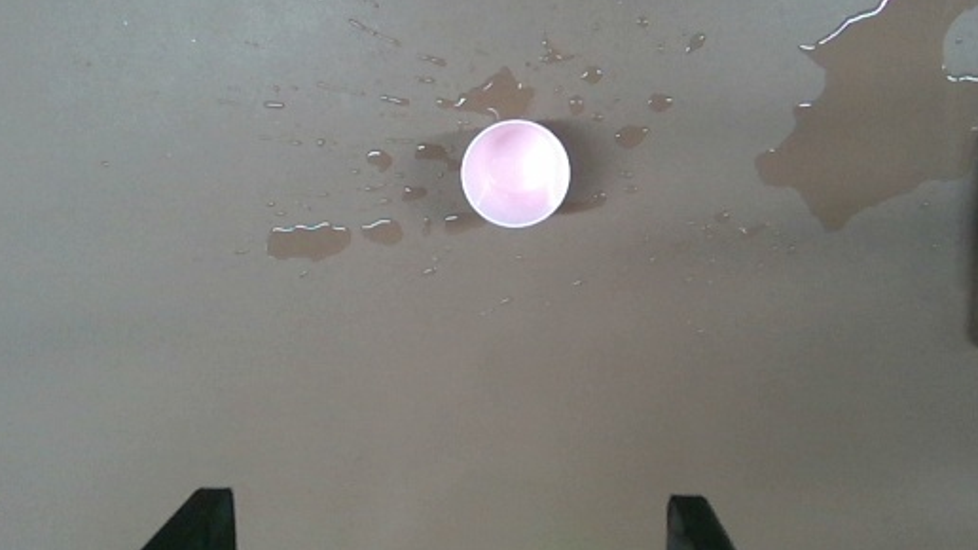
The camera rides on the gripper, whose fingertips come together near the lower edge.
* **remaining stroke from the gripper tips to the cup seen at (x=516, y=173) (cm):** 40.2
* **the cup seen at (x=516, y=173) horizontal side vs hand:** right
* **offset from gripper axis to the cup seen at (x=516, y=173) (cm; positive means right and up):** 2.3, 9.1
